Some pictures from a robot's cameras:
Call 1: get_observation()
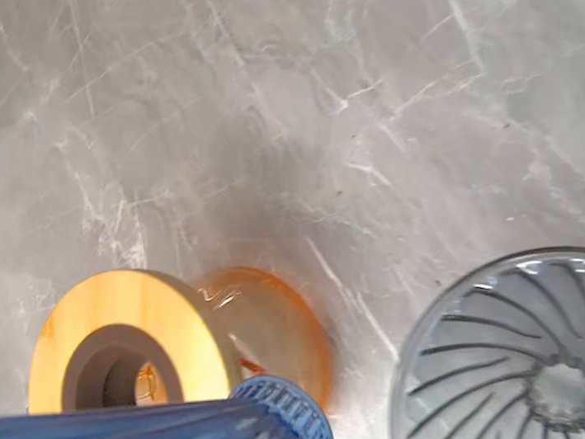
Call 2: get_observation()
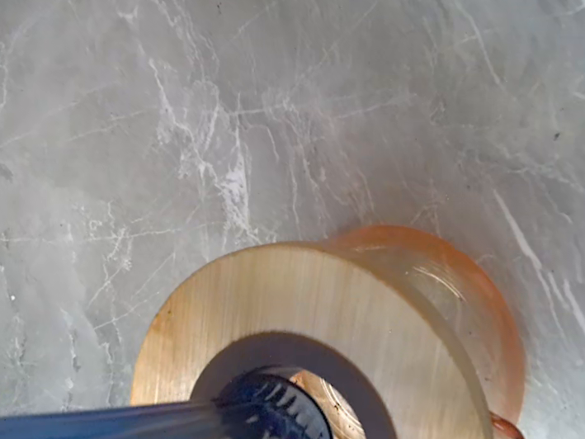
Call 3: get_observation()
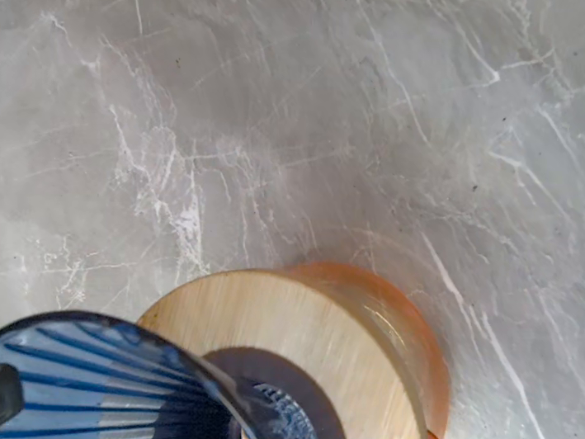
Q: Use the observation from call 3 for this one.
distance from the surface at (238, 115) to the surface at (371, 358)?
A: About 0.156 metres apart.
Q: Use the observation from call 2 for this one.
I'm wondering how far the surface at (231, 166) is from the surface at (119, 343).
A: Somewhere around 0.107 metres.
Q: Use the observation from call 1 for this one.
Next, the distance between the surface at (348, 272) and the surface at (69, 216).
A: Somewhere around 0.193 metres.
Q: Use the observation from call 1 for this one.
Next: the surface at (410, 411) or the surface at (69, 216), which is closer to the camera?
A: The nearer one is the surface at (410, 411).
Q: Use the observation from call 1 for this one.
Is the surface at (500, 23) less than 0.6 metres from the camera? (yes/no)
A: Yes
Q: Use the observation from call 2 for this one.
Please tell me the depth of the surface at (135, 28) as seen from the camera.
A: It's roughly 0.276 metres from the lens.
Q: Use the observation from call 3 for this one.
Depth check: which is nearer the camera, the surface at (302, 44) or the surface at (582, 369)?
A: The surface at (582, 369), I think.
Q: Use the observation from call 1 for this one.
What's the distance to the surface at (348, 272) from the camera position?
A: 0.284 metres from the camera.
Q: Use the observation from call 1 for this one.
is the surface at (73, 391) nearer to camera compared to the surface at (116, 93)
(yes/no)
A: Yes
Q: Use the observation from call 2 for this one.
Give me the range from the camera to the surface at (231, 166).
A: 0.256 metres from the camera.
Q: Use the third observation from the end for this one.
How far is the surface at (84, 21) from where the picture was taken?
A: The surface at (84, 21) sits about 0.376 metres away.
